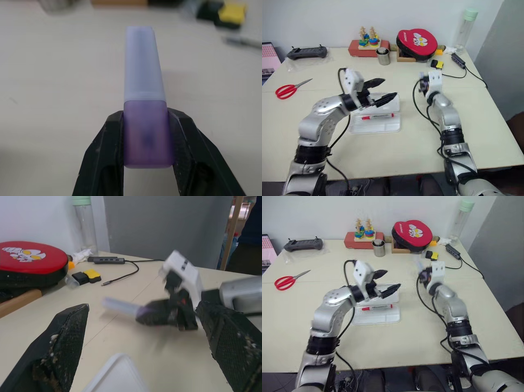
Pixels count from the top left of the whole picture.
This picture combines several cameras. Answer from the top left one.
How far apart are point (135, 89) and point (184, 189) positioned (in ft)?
0.181

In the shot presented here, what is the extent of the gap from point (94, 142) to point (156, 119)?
1.35 inches

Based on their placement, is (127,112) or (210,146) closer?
(210,146)

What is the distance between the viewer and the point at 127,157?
77mm

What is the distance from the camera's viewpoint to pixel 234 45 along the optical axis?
0.803ft

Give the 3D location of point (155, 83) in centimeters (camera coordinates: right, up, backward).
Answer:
(1.6, 0.9, -9.8)

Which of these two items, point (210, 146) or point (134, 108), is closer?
point (210, 146)

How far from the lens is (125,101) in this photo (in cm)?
9.4

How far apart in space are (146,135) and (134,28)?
0.090 m

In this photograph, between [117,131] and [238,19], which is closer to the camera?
[117,131]

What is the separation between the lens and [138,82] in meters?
0.098

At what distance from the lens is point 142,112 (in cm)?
8.7

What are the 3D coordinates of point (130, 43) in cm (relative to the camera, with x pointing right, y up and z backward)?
(0.1, 4.1, -12.1)

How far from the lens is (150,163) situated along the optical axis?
0.249ft

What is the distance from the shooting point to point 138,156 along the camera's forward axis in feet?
0.252

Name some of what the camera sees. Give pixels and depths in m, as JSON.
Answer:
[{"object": "stubby lilac marker", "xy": [141, 60], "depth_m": 0.110}]

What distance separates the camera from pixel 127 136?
8.1cm

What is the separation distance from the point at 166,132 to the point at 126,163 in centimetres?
2.5
